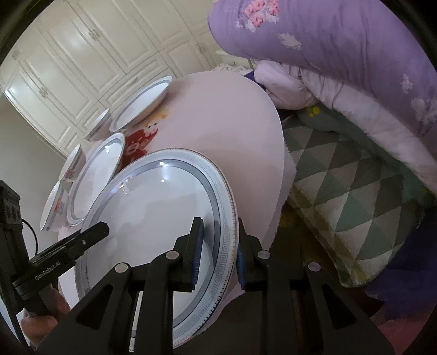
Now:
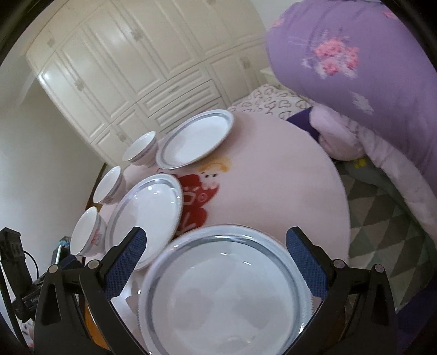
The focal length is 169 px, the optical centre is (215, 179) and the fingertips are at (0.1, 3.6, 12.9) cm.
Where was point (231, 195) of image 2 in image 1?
[167, 132]
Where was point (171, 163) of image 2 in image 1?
[120, 126]
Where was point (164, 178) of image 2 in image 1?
[114, 137]
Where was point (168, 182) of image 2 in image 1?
[116, 139]
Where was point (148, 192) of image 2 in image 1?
[102, 155]
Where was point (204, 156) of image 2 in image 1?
[148, 113]
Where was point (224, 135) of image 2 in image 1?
[163, 91]
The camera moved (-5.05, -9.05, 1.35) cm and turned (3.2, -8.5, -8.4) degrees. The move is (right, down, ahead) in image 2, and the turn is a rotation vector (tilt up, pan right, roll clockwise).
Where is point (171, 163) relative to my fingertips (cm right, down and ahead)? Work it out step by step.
Match in image 1: (120, 126)
Lens distortion: too large to triangulate
Depth ≈ 35.6 cm
Right of the camera ≈ -9.4 cm
Down from the camera ≈ -3.5 cm
Offset = (right, down, depth) − fingertips = (-9.4, -3.5, 35.6) − (0.1, 3.6, 12.9) = (-9.5, -7.1, 22.7) cm
Would the fingertips close on that exact spot? no
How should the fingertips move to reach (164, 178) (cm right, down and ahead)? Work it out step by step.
Match in image 1: (114, 137)
Lens distortion: too large to triangulate
Depth ≈ 30.8 cm
Right of the camera ≈ -9.6 cm
Down from the camera ≈ -0.3 cm
Offset = (right, down, depth) − fingertips = (-9.6, -0.3, 30.8) − (0.1, 3.6, 12.9) = (-9.7, -3.9, 17.9) cm
Would the fingertips close on that exact spot? no
